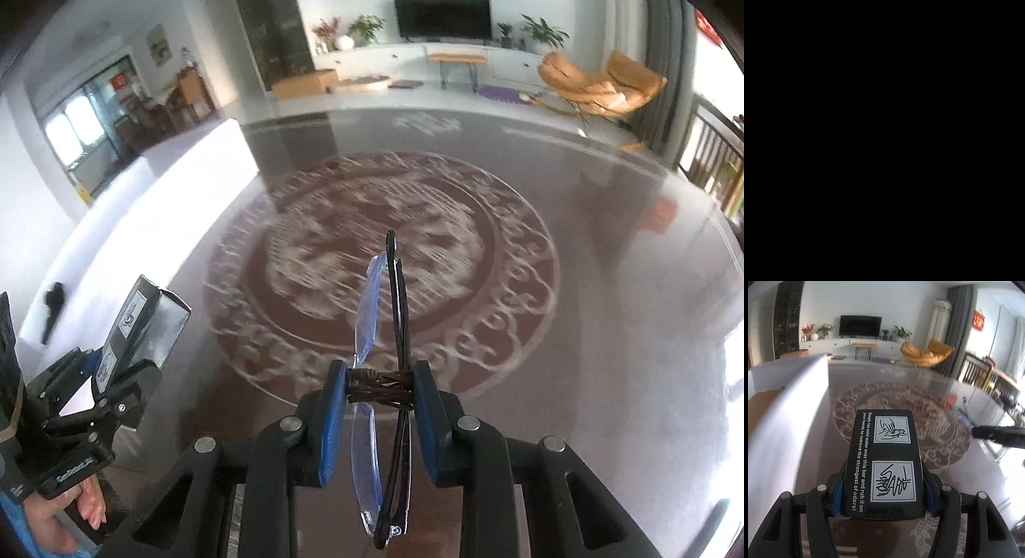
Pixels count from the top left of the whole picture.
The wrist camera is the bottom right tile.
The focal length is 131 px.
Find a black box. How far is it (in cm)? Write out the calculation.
Position in the image: (885, 462)
Endpoints: (846, 464), (921, 464)
Size in the image = 921 - 846 = 75 px
True size: about 5.6 cm
Depth = focal length * true size / size in the image = 131 * 5.6 / 75 = 9.8 cm
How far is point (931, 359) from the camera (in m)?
1.73
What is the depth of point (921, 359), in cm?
176.7
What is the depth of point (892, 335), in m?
2.42
